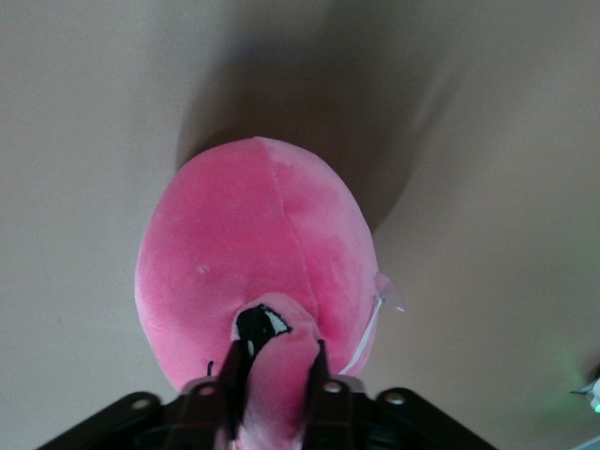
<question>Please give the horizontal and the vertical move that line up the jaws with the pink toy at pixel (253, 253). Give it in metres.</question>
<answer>Left by 0.012 metres / up by 0.046 metres.</answer>
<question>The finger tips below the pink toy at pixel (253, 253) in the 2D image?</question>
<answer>Yes.</answer>
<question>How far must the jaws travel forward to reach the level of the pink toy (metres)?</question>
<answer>0.012 metres.</answer>
